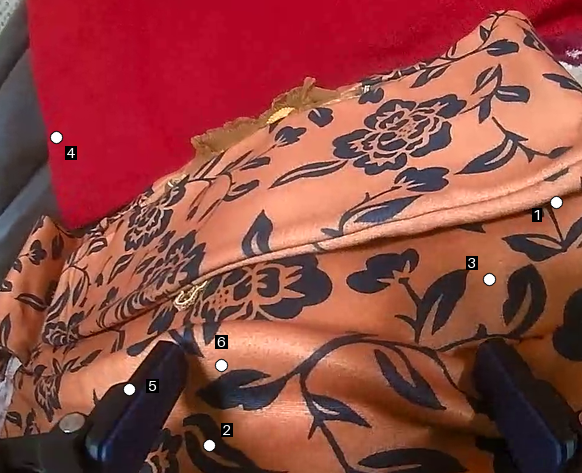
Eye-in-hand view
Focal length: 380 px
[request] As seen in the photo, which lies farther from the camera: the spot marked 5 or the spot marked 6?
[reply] the spot marked 6
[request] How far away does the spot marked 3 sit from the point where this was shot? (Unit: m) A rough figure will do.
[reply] 0.12 m
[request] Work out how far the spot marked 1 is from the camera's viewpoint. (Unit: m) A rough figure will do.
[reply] 0.12 m
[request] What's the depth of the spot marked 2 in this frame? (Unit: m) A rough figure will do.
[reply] 0.11 m
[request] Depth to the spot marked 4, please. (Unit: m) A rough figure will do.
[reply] 0.44 m
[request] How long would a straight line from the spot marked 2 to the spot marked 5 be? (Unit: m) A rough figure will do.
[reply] 0.04 m
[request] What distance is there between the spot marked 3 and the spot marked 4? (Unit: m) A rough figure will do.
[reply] 0.53 m
